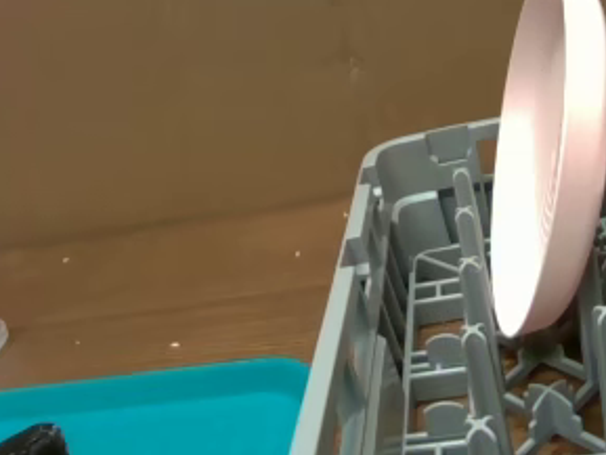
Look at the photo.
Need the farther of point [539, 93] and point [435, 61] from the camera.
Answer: point [435, 61]
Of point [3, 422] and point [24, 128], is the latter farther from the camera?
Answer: yep
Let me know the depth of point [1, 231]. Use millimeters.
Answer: 784
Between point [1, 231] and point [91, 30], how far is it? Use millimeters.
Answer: 268
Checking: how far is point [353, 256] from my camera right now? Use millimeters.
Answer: 342
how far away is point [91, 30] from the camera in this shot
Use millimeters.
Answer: 641
